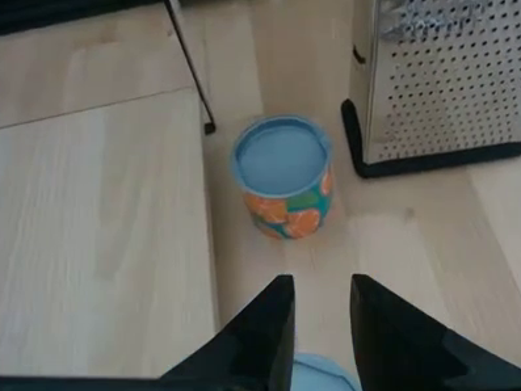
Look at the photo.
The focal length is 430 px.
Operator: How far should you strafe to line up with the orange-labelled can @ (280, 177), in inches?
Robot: left: 0.4 inches
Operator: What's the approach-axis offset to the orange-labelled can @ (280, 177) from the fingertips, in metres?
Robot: approximately 0.161 metres
